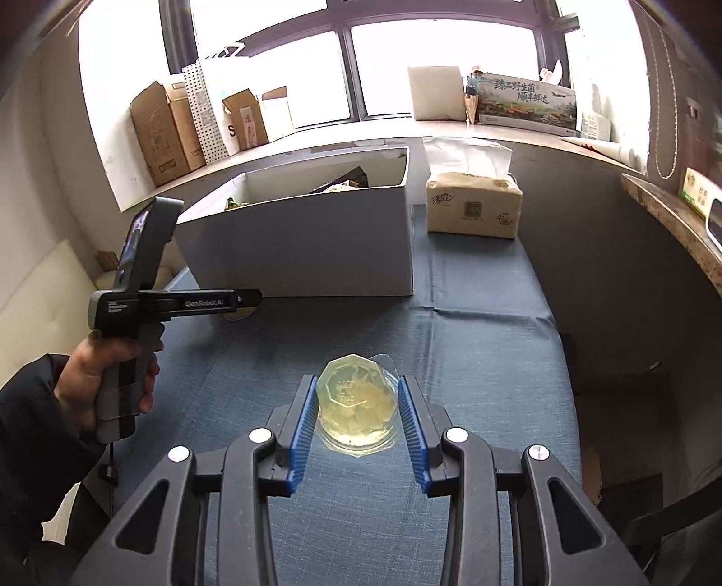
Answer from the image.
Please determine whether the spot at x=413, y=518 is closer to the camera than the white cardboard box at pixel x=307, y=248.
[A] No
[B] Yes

B

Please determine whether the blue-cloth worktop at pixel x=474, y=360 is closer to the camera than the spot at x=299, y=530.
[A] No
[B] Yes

A

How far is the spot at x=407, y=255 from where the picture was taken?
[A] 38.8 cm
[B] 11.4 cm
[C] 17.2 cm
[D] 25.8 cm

D

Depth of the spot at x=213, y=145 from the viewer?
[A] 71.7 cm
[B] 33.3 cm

A

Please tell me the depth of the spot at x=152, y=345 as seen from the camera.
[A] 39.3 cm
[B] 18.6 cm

B

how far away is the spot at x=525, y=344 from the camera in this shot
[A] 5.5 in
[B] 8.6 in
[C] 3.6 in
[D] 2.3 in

B

